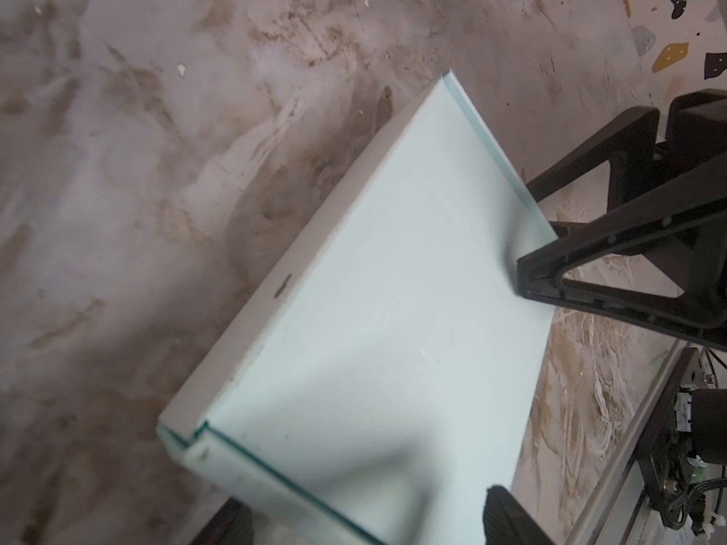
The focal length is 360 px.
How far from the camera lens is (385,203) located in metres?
0.115

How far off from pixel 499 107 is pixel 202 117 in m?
0.200

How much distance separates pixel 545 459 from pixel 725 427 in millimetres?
221

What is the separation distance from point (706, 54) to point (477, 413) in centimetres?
64.9

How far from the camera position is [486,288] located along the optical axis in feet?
0.447

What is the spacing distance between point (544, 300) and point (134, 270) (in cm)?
14.4

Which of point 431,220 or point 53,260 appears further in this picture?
point 431,220

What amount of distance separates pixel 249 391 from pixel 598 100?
43.3cm

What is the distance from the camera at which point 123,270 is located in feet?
0.348

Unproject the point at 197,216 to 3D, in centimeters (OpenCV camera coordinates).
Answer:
(-5.5, -1.7, 12.2)

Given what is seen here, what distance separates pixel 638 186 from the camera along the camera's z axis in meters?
0.178

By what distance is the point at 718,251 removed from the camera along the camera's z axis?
0.119 meters

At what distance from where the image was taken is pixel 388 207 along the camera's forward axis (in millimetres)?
115

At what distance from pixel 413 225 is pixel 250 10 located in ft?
0.348

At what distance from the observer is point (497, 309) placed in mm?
138

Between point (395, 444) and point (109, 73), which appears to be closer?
point (395, 444)

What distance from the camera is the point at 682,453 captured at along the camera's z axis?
0.300 meters

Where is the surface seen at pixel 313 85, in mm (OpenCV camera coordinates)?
(-22, -74, 162)

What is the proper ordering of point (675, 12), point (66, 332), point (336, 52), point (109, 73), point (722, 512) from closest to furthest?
point (66, 332)
point (109, 73)
point (336, 52)
point (722, 512)
point (675, 12)

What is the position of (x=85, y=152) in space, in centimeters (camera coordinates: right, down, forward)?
(-8.0, -3.2, 10.8)

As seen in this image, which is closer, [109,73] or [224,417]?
[224,417]

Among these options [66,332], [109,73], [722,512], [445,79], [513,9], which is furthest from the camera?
[722,512]

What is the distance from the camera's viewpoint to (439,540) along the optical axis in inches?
3.81
